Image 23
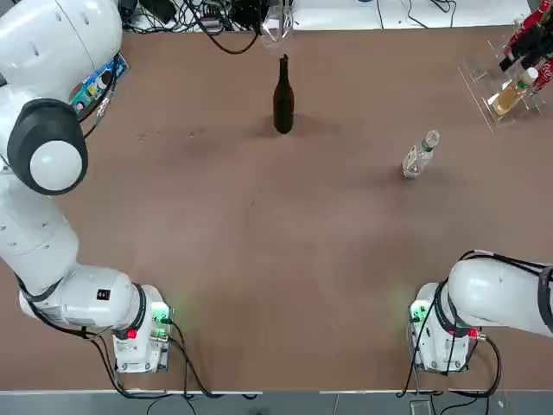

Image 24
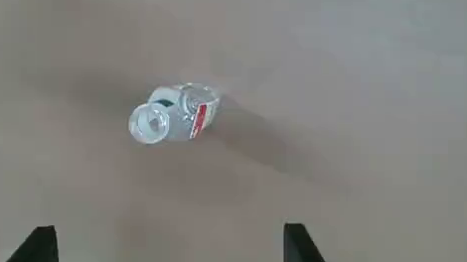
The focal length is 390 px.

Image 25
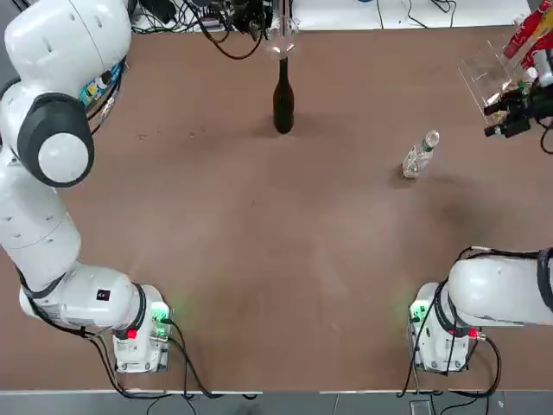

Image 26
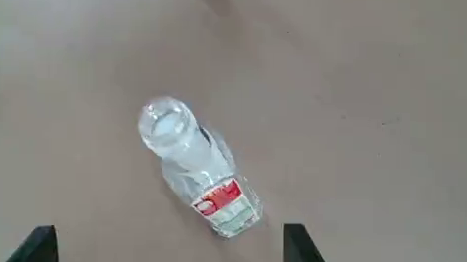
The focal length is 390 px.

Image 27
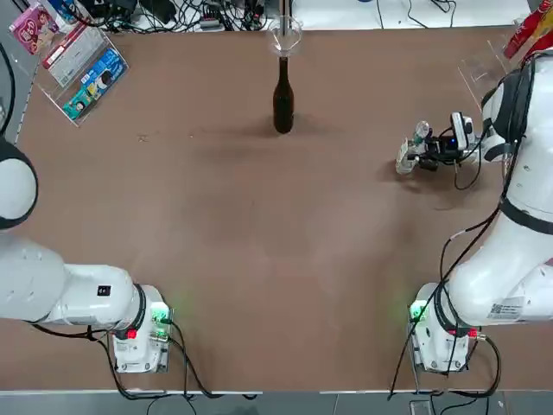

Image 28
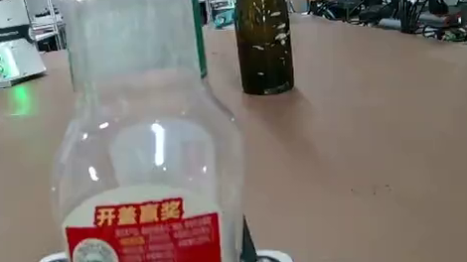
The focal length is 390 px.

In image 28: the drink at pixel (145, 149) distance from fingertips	0.068 m
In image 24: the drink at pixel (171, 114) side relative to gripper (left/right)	left
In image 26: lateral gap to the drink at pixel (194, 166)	0.007 m to the right
